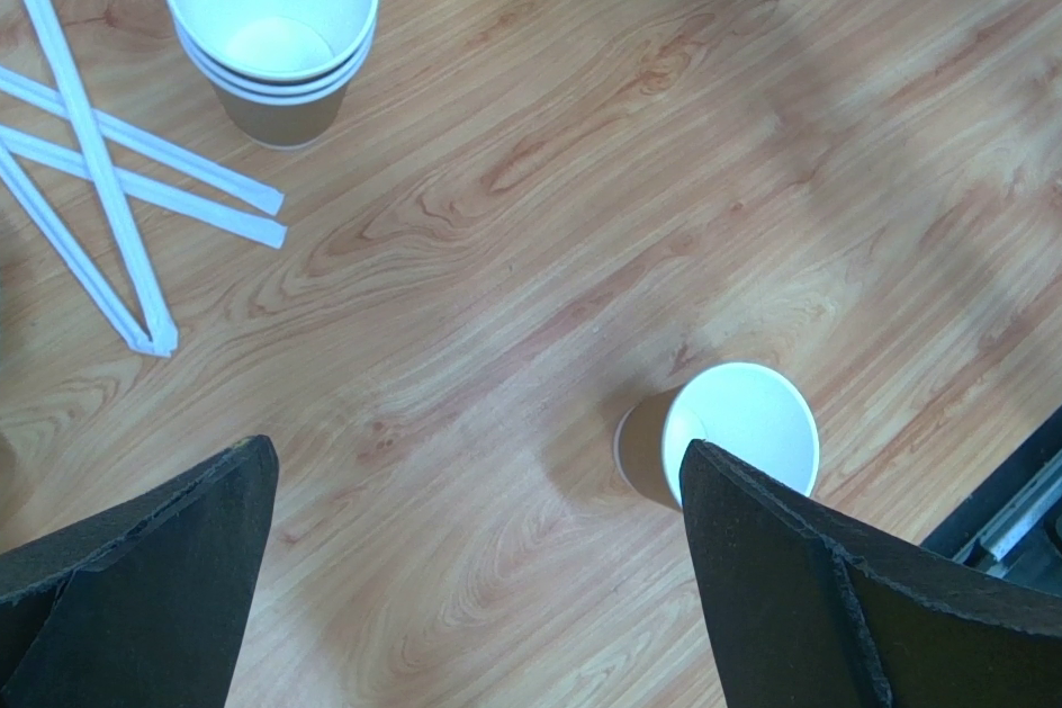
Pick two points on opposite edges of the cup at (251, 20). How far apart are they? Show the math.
Real size ≈ 8.1 cm
Endpoints: (174, 20), (374, 20)
Apparent size = 374 - 174 = 200 px
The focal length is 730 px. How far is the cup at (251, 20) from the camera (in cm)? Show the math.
Depth = focal length * real size / apparent size = 730 * 8.1 / 200 = 29.6 cm
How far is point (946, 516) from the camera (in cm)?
50.5
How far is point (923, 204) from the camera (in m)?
0.523
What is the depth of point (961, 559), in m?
0.506
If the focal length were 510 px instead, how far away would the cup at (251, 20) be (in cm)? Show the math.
Depth = focal length * real size / apparent size = 510 * 8.1 / 200 = 20.7 cm
